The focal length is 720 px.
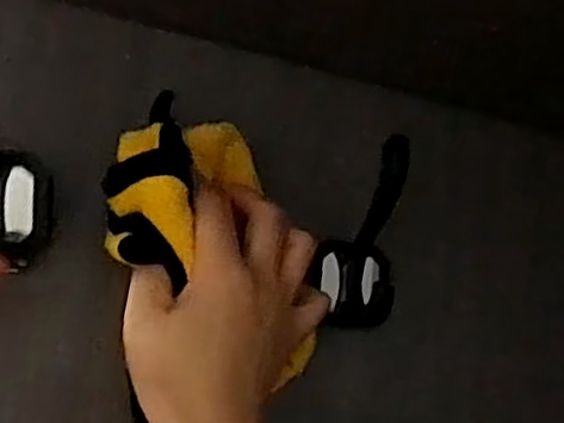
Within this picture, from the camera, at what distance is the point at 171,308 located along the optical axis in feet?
1.168

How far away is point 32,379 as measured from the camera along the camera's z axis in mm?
410

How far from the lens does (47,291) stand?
42.3 centimetres

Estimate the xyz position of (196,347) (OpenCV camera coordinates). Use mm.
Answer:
(-39, 63, 335)

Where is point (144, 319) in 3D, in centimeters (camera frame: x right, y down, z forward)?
(-6.5, 5.3, 35.5)

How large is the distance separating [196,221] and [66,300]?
0.108 m

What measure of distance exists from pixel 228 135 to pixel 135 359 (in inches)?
5.65

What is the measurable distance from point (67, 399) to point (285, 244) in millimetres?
150

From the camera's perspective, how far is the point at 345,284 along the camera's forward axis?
0.458 m

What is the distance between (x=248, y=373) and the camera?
1.128ft

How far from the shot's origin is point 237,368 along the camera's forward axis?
1.108 feet

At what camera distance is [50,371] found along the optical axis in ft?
1.358

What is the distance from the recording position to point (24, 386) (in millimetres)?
408

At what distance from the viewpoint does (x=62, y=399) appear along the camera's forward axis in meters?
0.413

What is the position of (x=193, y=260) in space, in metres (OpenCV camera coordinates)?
(-0.043, 0.024, 0.361)

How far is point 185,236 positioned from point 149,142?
0.052 meters
